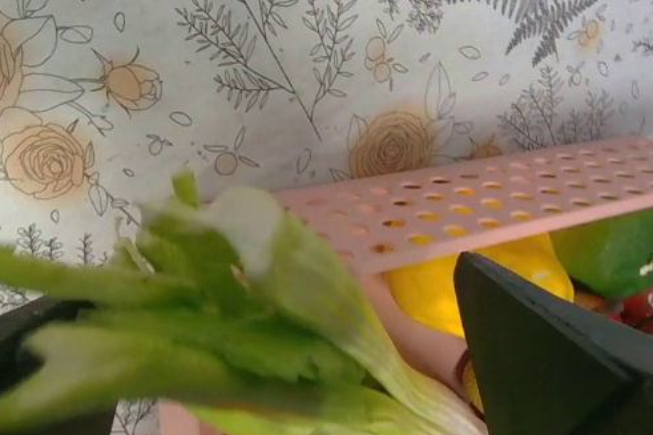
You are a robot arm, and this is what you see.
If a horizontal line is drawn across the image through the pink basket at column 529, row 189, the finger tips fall below it.
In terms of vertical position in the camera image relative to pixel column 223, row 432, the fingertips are further up.
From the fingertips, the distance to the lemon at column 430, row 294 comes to 9.9 centimeters.
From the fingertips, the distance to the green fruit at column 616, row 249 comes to 18.6 centimeters.
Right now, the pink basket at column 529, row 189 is 12.2 centimeters from the gripper tips.
